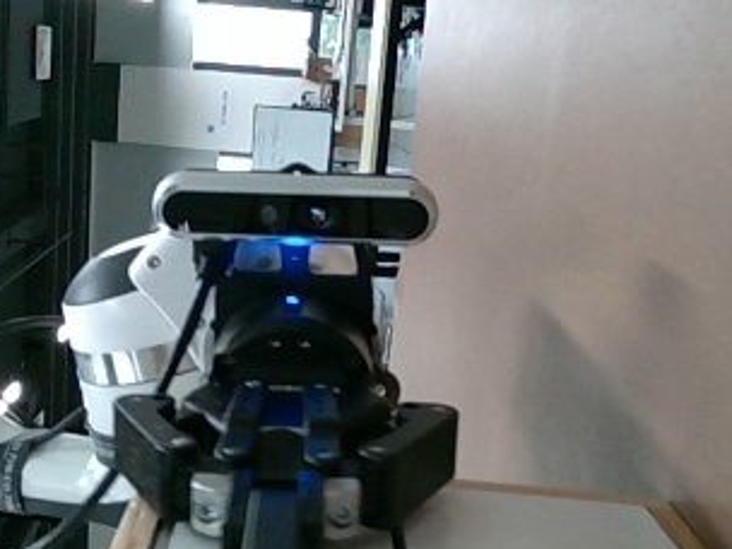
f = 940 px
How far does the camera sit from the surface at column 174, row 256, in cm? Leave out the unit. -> 46.6
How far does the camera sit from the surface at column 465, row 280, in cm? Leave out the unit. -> 88.6
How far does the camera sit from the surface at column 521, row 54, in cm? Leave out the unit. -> 72.7
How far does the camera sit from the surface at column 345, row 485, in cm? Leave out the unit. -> 30.6
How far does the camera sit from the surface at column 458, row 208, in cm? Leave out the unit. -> 95.0
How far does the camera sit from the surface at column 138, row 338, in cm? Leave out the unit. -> 49.7
